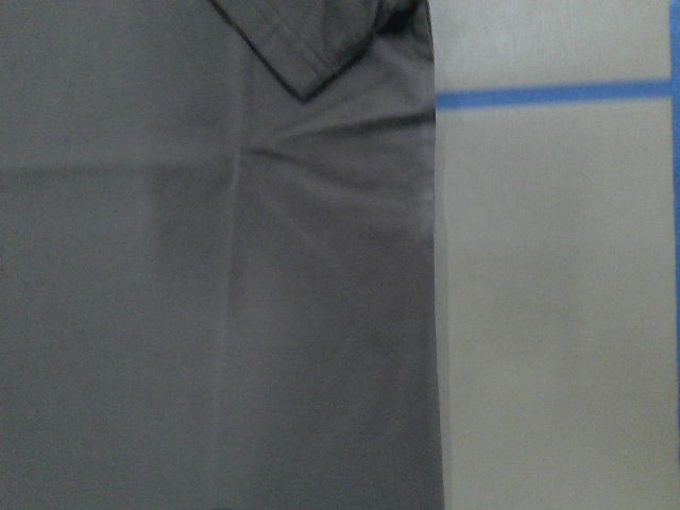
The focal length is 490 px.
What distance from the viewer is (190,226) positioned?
0.279 metres

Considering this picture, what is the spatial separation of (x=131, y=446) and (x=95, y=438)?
23 millimetres

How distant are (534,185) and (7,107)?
309 millimetres

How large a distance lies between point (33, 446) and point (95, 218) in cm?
14.1

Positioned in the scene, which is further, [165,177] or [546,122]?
[165,177]

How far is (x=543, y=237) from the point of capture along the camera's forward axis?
0.256 metres

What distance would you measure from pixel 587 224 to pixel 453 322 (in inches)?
3.34

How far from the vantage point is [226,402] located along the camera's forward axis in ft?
0.907

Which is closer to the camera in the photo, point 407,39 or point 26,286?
point 407,39

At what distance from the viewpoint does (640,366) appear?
0.250m

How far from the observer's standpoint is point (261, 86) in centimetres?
27.5

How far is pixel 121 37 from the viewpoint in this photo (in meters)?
0.286

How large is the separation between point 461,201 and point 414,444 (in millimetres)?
132

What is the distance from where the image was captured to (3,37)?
0.295 meters

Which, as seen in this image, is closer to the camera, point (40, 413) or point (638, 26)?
point (638, 26)

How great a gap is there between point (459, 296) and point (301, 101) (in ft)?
0.450

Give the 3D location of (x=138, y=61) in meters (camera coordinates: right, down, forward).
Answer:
(-0.117, -0.111, 0.284)

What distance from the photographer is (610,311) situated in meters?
0.251

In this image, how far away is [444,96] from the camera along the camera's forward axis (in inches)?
10.33

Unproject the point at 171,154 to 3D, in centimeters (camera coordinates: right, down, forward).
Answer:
(-9.7, -5.7, 28.1)

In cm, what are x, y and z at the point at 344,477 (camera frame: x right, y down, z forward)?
(0.2, 12.2, 26.8)
